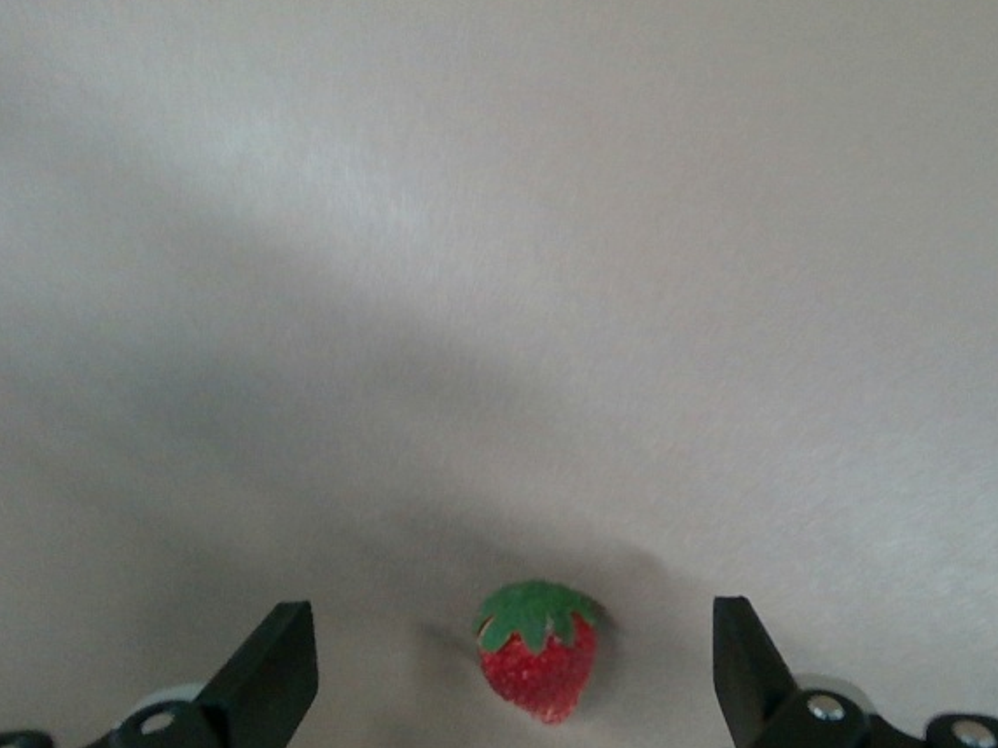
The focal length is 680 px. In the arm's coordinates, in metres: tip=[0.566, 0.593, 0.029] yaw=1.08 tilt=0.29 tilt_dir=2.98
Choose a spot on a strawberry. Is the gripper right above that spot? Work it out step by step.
Strawberry: pixel (533, 628)
Going straight down, the gripper lands at: (522, 605)
Gap right in the image ≈ 0.004 m
Gap up in the image ≈ -0.005 m
Image right, in the arm's axes = (cos(yaw), sin(yaw)) = (cos(1.08), sin(1.08)) = (0.471, 0.882)
Image up, in the arm's axes = (-sin(yaw), cos(yaw)) = (-0.882, 0.471)
Move = gap right × image right + gap up × image up = 0.004 × (0.471, 0.882) + (-0.005) × (-0.882, 0.471) = (0.006, 0.001) m
New position = tip + move = (0.566, 0.593) + (0.006, 0.001) = (0.572, 0.594) m
Length of the move = √(0.006² + 0.001²) = 0.006 m
Lined up (within 0.02 m)? 0.006 < 0.02, so yes
